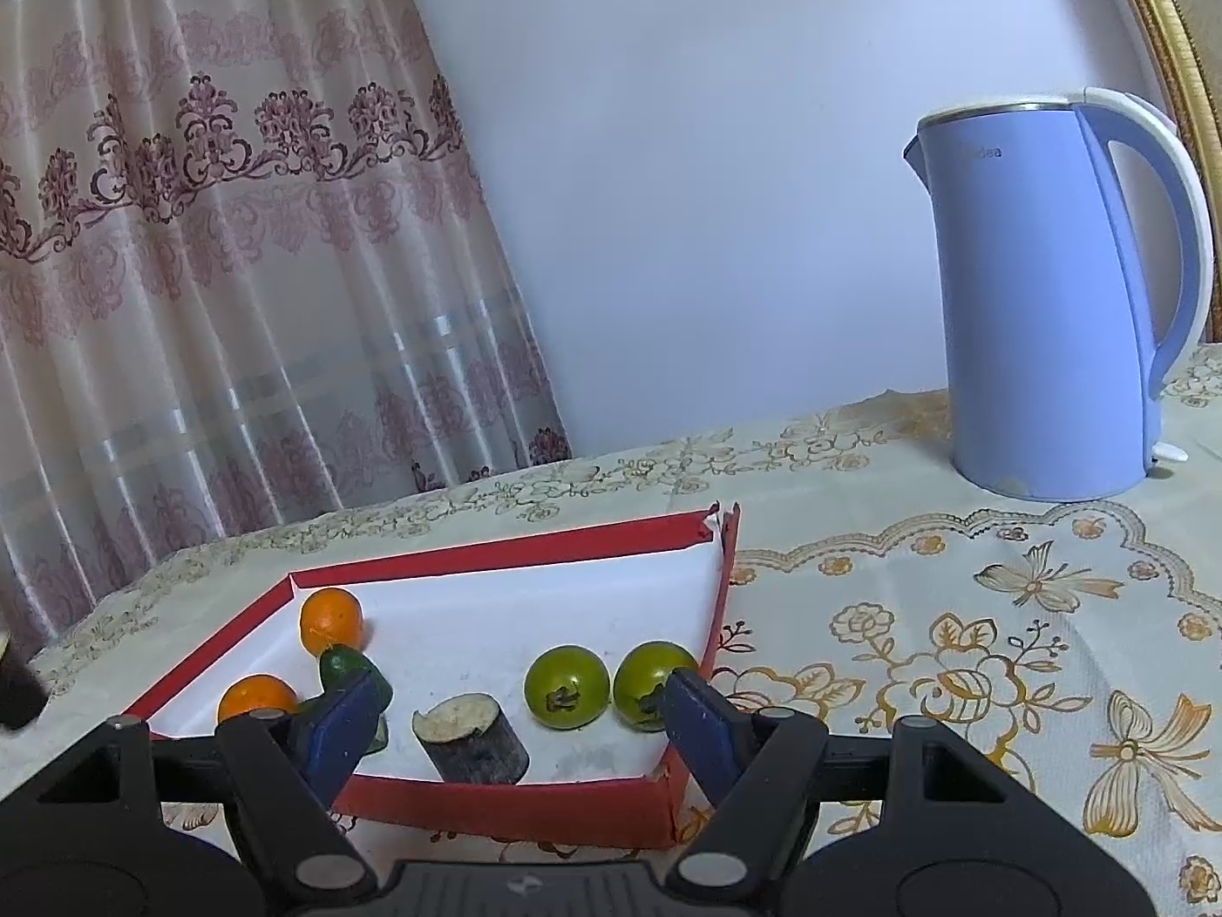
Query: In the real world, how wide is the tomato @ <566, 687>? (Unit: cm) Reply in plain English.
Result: Roughly 3.5 cm.
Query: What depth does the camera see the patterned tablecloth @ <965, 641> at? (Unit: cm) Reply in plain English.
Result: About 21.7 cm.
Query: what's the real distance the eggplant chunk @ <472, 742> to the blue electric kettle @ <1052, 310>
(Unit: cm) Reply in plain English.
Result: It's about 35.5 cm.
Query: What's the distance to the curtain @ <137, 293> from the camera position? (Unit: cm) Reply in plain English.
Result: It's roughly 80.7 cm from the lens.
